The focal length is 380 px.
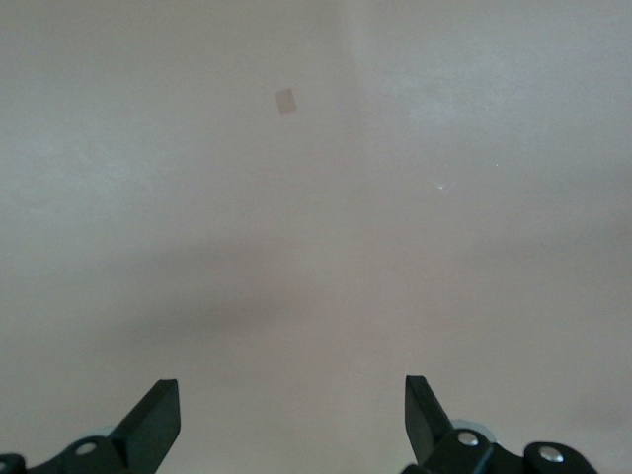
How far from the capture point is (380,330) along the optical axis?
583 mm

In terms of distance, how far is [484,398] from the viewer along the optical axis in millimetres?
605

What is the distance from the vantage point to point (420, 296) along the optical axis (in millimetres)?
571

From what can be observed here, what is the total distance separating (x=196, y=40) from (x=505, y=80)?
41.2 centimetres

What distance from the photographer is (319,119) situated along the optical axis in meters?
0.519

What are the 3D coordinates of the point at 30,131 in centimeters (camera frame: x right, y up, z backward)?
(-40.2, 15.2, -52.7)

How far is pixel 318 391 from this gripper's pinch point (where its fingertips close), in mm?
477

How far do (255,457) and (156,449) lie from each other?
585 millimetres

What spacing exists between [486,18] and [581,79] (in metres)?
0.151

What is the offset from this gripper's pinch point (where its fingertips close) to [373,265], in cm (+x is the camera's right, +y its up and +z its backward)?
(9.0, 2.7, -39.7)

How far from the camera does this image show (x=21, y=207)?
1.804 feet

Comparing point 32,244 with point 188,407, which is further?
point 188,407

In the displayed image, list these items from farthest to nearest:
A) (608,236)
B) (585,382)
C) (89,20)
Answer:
(585,382), (608,236), (89,20)

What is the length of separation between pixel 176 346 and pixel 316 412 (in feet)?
0.809

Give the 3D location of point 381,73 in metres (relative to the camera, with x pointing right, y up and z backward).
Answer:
(0.083, 0.223, -0.505)

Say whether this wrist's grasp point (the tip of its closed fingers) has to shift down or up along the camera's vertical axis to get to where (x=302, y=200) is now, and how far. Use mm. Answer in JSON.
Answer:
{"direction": "up", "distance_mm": 119}

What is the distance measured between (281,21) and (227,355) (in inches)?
19.11

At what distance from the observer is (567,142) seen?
0.521 metres

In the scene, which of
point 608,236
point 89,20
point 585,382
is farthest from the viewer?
point 585,382

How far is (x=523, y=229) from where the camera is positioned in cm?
54.7

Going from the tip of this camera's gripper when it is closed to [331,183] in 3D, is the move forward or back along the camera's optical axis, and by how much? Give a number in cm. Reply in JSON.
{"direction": "forward", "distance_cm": 37.3}

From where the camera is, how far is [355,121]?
20.43 inches

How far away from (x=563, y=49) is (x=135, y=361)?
75.9 cm

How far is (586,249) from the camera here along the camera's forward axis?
55.2 centimetres

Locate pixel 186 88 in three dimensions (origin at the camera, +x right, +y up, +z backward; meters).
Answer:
(-0.179, 0.206, -0.512)

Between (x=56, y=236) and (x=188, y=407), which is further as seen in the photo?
(x=188, y=407)
